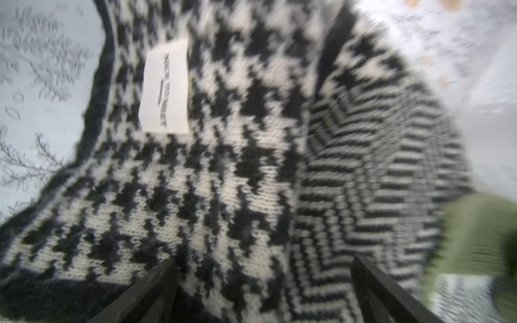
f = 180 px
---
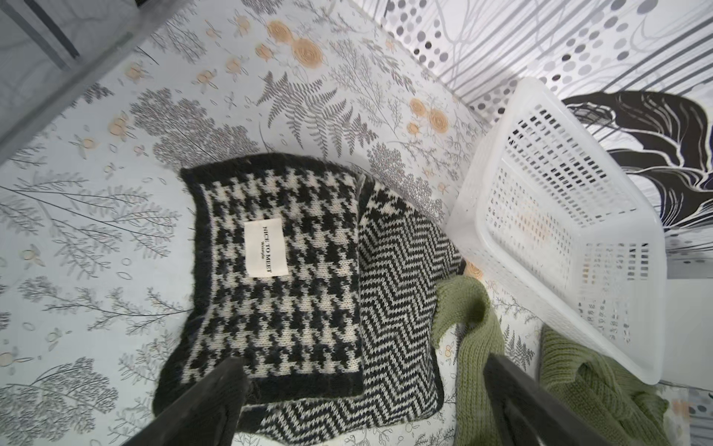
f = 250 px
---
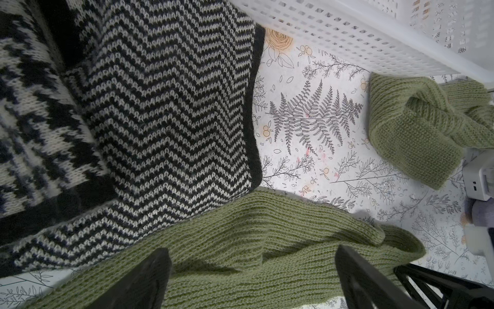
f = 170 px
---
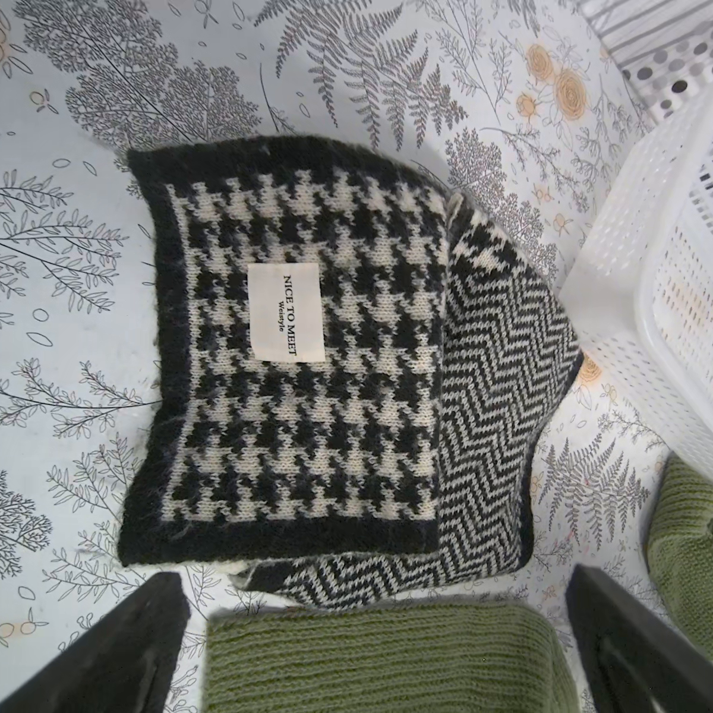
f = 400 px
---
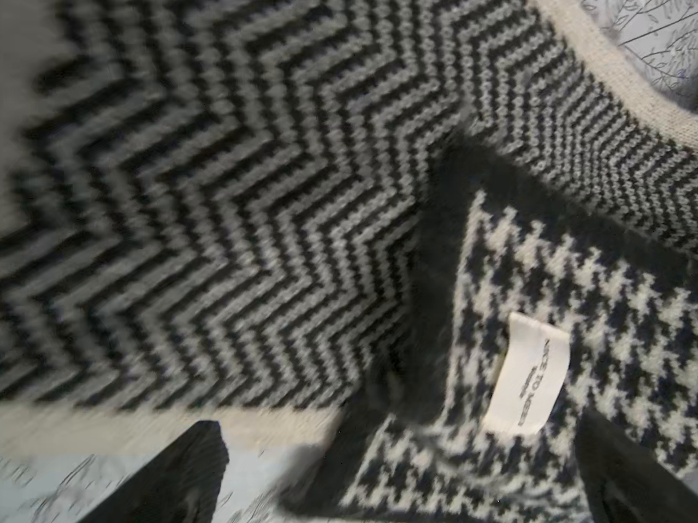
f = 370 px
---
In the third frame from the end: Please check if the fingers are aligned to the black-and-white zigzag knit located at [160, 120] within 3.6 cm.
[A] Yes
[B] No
[B]
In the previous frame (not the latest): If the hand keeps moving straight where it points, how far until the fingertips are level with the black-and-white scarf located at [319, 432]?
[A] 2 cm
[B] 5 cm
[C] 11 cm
[C]
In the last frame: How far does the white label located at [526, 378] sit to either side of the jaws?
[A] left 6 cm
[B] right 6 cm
[B]
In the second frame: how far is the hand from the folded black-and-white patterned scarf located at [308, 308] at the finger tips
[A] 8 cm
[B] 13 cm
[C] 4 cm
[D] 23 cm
[B]
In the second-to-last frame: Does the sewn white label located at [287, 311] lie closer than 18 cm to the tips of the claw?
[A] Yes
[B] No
[A]
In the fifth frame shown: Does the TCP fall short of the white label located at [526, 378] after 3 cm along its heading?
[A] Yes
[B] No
[A]
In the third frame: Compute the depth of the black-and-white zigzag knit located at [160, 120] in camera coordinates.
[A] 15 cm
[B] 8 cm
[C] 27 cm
[A]
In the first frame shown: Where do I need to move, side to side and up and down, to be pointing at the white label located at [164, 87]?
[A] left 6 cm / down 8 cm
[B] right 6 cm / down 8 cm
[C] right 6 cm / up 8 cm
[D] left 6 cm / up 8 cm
[D]
